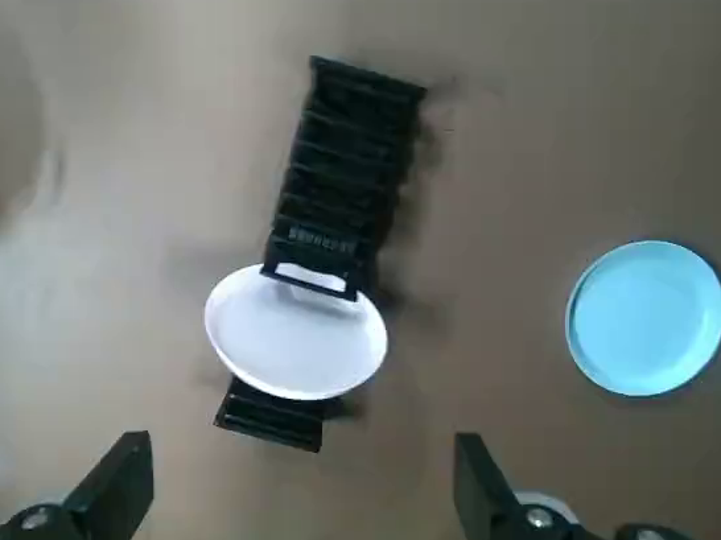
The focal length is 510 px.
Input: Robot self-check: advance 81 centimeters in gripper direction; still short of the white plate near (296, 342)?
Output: nope
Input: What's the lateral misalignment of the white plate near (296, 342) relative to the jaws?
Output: 3.2 centimeters left
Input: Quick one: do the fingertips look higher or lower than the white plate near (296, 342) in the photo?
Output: lower
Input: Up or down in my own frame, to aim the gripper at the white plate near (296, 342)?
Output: down
